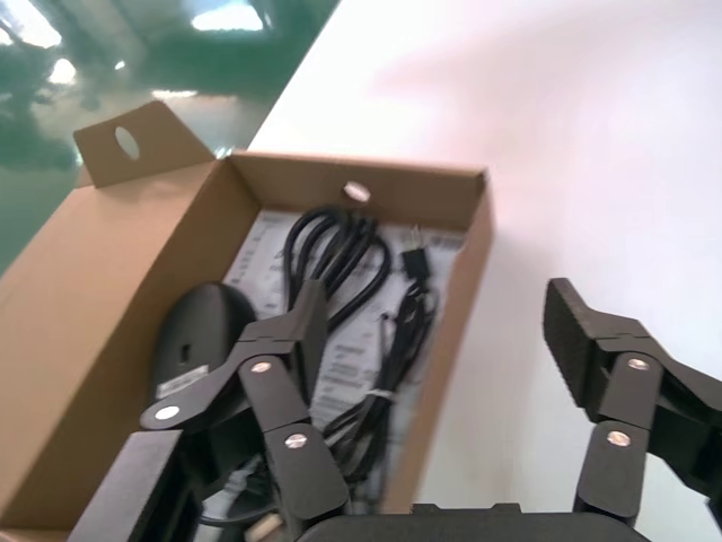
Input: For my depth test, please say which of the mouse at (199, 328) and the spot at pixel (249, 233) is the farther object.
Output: spot at pixel (249, 233)
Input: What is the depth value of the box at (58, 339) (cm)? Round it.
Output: 32
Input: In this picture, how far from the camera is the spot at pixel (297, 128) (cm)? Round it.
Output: 43
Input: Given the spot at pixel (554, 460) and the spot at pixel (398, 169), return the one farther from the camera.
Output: spot at pixel (398, 169)
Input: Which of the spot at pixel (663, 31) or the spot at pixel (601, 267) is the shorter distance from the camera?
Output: spot at pixel (601, 267)
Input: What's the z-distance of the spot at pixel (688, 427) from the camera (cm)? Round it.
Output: 10
